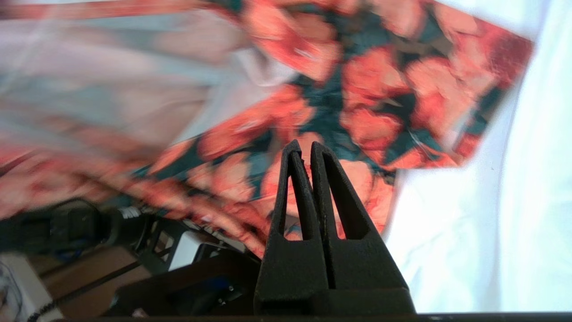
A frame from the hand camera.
**Question:** Which lies at the greater depth: pixel (421, 25) or pixel (399, 175)?
**Answer:** Pixel (399, 175) is deeper.

**Question:** Range to pixel (443, 129)?
**Answer:** Its depth is about 28.3 cm.

**Question:** Checking: how far is pixel (464, 81) from pixel (410, 141)?
**Answer:** My estimate is 7.4 cm.

**Question:** How far is it from pixel (399, 175) over to pixel (443, 129)?
**Answer:** The distance is about 6.6 cm.

**Question:** Compute the depth of pixel (397, 23) in camera coordinates.
**Answer:** It's 28.1 cm away.

**Question:** Give me the range from the camera to pixel (412, 103).
**Answer:** About 29.2 cm from the camera.

